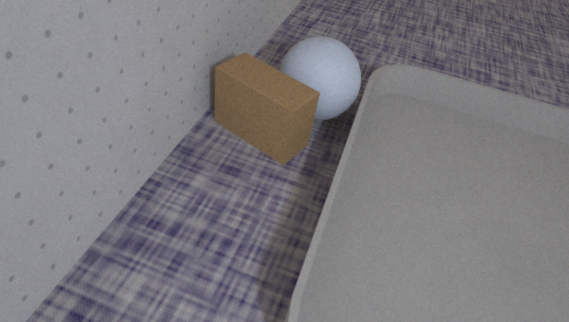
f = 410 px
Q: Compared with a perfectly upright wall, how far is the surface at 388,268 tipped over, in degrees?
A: 90 deg
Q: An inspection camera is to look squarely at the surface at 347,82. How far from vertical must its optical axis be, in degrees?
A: 63 deg
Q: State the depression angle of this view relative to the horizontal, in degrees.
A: 44 deg
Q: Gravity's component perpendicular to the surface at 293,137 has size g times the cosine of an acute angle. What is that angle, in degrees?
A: 90 deg
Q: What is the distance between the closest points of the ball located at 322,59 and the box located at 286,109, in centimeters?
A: 0.6 centimeters
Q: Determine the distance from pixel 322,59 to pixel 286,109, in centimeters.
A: 5.7 centimeters
